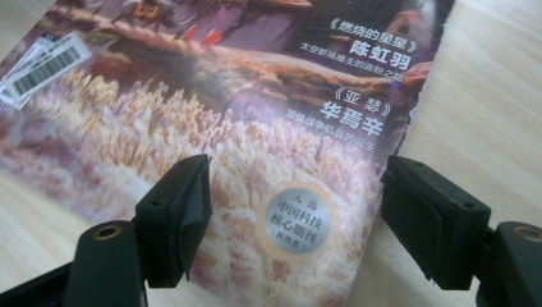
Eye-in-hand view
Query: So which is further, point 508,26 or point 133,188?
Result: point 508,26
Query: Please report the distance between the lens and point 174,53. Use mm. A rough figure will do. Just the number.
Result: 120
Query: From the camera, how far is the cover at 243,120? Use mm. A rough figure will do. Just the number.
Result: 101
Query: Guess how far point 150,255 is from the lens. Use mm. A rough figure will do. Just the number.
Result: 63
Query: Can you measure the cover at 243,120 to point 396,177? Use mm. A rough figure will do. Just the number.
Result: 54
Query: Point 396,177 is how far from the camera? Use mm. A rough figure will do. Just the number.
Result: 83
